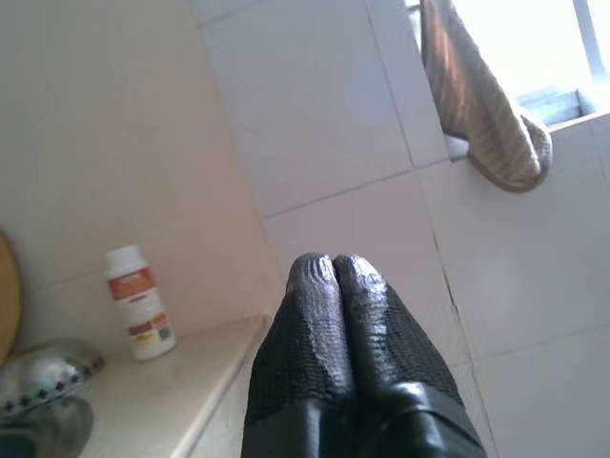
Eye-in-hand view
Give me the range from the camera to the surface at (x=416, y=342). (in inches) About 2.5 inches
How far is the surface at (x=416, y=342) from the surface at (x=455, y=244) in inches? About 17.9 inches
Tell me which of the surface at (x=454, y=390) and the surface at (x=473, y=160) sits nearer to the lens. The surface at (x=454, y=390)
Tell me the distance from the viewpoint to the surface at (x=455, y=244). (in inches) About 19.1 inches
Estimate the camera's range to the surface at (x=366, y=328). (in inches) About 2.5 inches
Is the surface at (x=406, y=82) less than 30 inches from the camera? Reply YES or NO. YES
